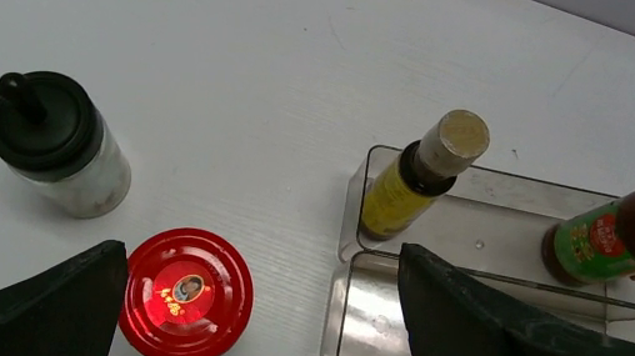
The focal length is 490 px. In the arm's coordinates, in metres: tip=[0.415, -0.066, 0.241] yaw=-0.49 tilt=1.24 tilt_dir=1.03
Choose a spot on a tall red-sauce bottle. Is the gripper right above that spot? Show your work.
Tall red-sauce bottle: pixel (619, 237)
Spot straight below the gripper: (241, 297)
Gap right in the image ~ 0.248 m
Gap up in the image ~ 0.049 m
Image right, in the arm's axes = (cos(yaw), sin(yaw)) = (cos(-0.49), sin(-0.49)) = (0.882, -0.471)
Image up, in the arm's axes = (-sin(yaw), cos(yaw)) = (0.471, 0.882)
Move = gap right * image right + gap up * image up = 0.248 * (0.882, -0.471) + 0.049 * (0.471, 0.882) = (0.242, -0.074) m
Target = tip + move = (0.415, -0.066) + (0.242, -0.074) = (0.657, -0.140) m
Length of the move = sqrt(0.242**2 + (-0.074)**2) = 0.253 m
Lined up (within 0.02 m)? 0.253 >= 0.02, so no
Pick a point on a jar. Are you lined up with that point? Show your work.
Jar: pixel (186, 295)
Spot straight below the gripper: (241, 297)
Gap right in the image ~ -0.026 m
Gap up in the image ~ 0.001 m
Image right, in the arm's axes = (cos(yaw), sin(yaw)) = (cos(-0.49), sin(-0.49)) = (0.882, -0.471)
Image up, in the arm's axes = (-sin(yaw), cos(yaw)) = (0.471, 0.882)
Move = gap right * image right + gap up * image up = -0.026 * (0.882, -0.471) + 0.001 * (0.471, 0.882) = (-0.022, 0.013) m
Target = tip + move = (0.415, -0.066) + (-0.022, 0.013) = (0.393, -0.053) m
Length of the move = sqrt((-0.022)**2 + 0.013**2) = 0.026 m
Lined up (within 0.02 m)? 0.026 >= 0.02, so no
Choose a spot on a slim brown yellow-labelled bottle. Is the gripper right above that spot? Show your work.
Slim brown yellow-labelled bottle: pixel (419, 178)
Spot straight below the gripper: (241, 297)
Gap right in the image ~ 0.101 m
Gap up in the image ~ 0.073 m
Image right, in the arm's axes = (cos(yaw), sin(yaw)) = (cos(-0.49), sin(-0.49)) = (0.882, -0.471)
Image up, in the arm's axes = (-sin(yaw), cos(yaw)) = (0.471, 0.882)
Move = gap right * image right + gap up * image up = 0.101 * (0.882, -0.471) + 0.073 * (0.471, 0.882) = (0.123, 0.017) m
Target = tip + move = (0.415, -0.066) + (0.123, 0.017) = (0.538, -0.049) m
Length of the move = sqrt(0.123**2 + 0.017**2) = 0.124 m
Lined up (within 0.02 m)? 0.124 >= 0.02, so no
